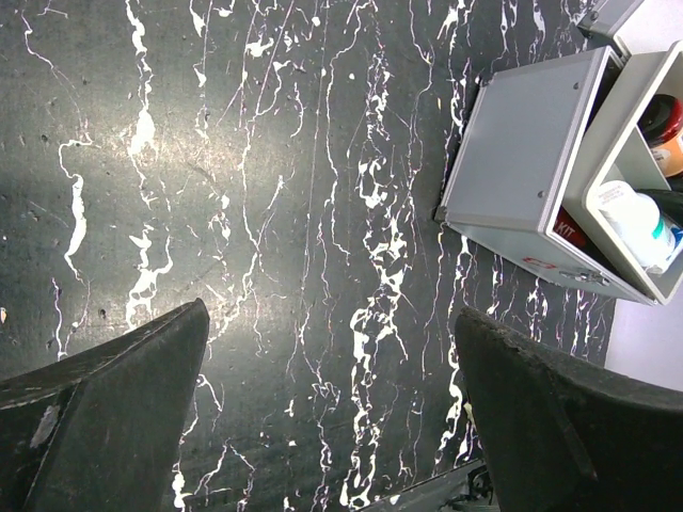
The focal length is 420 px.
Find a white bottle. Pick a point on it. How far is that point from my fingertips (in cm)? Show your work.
Where the fingertips would meet: at (328, 312), depth ≈ 14.9 cm
White bottle: at (632, 212), depth ≈ 33.9 cm
Forward = object depth − fingertip depth = 33.9 − 14.9 = 19.0 cm
Right of the fingertips ≈ 24.6 cm
Down from the fingertips ≈ -5.7 cm
Straight-line distance = √(forward² + right² + down²) = √(19.0² + 24.6² + (-5.7)²) = 31.6 cm
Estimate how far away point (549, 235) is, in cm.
32.1
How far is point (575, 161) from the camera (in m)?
0.326
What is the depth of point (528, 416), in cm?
9.1
